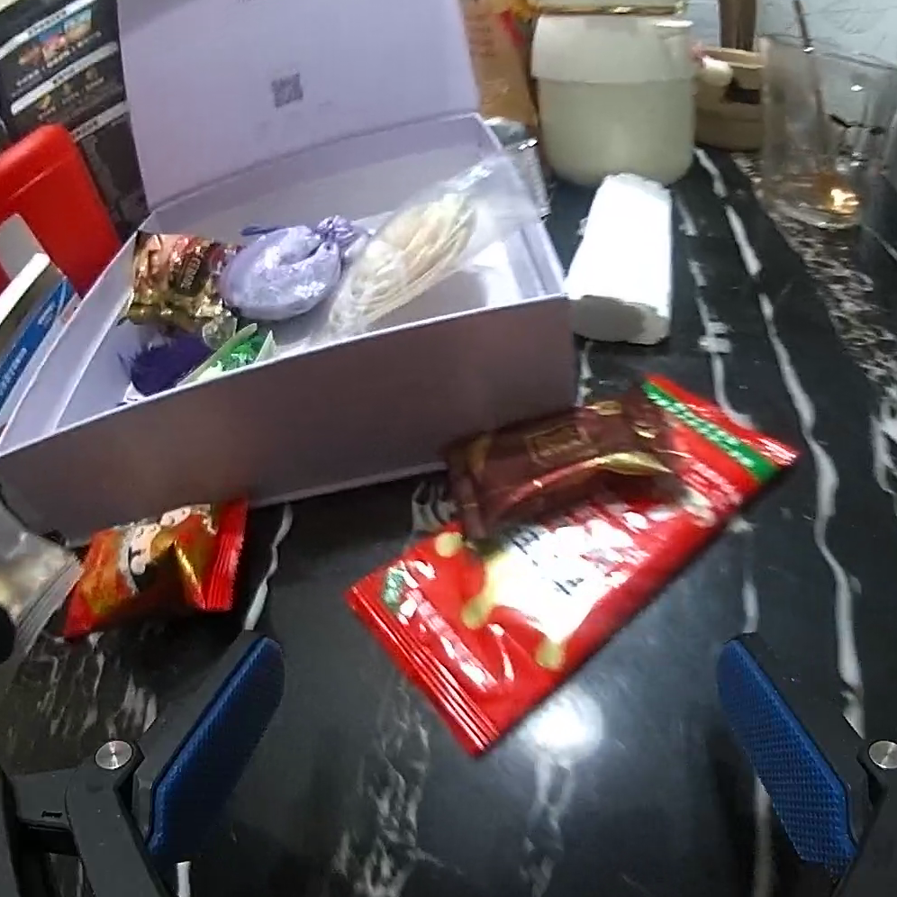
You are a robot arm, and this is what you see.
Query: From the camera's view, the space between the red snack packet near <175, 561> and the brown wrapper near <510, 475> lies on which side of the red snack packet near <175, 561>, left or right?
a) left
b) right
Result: b
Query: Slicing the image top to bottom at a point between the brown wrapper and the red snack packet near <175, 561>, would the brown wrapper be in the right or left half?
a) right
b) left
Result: a
